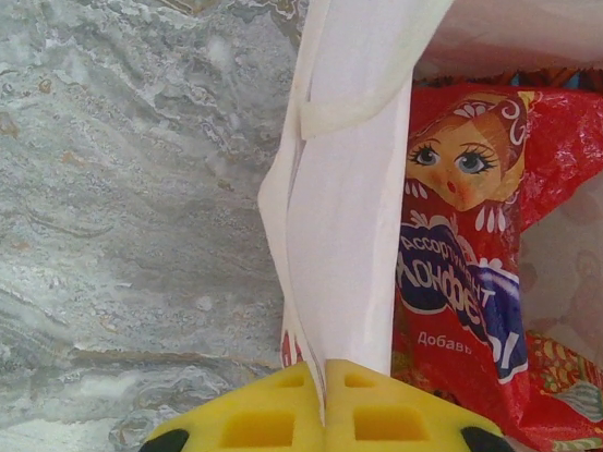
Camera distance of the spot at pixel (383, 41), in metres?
0.090 metres
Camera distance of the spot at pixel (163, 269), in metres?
0.290 metres
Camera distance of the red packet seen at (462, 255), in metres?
0.169 metres
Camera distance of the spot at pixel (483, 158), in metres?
0.163 metres
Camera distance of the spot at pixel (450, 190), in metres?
0.171 metres
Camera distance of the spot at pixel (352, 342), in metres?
0.097 metres
